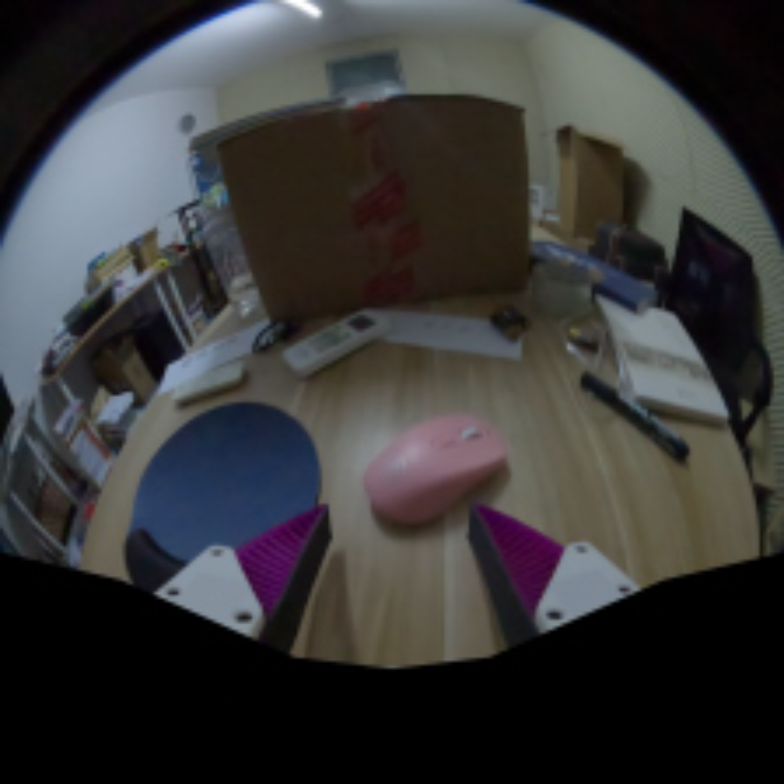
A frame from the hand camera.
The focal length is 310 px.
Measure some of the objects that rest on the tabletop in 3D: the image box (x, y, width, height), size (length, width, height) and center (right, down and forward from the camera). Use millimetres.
pink computer mouse: [364, 413, 144, 112]; [105, 58, 33]; [32, 55, 216] mm

